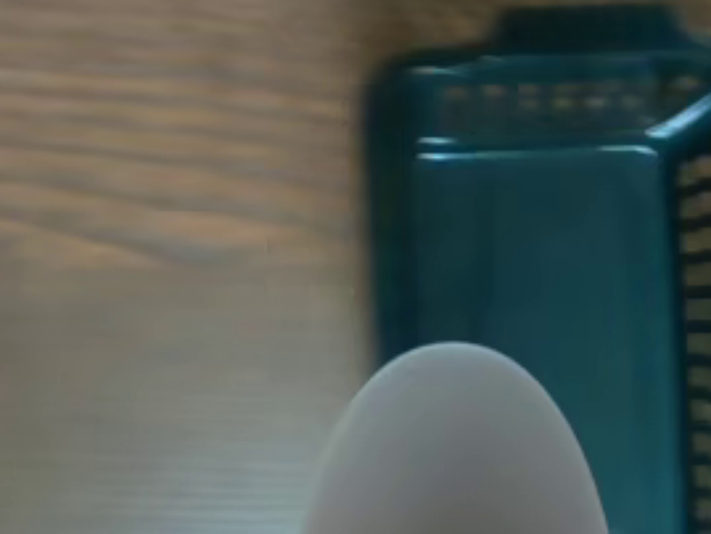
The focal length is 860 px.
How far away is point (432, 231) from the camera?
12.75 inches

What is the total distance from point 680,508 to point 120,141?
25.3cm

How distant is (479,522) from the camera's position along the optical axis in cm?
8.7

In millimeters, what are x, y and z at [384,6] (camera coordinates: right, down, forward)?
(12, -96, 331)

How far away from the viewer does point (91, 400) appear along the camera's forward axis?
32.7cm

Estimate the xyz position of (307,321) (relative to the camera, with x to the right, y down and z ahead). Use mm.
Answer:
(-17, 21, 327)

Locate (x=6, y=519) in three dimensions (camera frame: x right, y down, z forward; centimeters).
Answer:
(-13.0, 9.5, 32.6)

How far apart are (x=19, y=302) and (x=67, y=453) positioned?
58mm

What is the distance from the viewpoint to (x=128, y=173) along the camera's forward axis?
331mm

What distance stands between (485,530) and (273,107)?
0.859 feet

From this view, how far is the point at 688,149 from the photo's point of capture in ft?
0.998

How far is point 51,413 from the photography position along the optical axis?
327mm

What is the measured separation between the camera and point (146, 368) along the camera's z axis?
1.075ft

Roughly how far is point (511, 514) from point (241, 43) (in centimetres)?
27.3

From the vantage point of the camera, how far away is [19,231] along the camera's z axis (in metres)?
0.331

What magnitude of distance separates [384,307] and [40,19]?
16.3 cm

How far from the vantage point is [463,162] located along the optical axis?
0.324 meters

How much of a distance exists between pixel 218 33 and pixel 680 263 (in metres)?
0.192
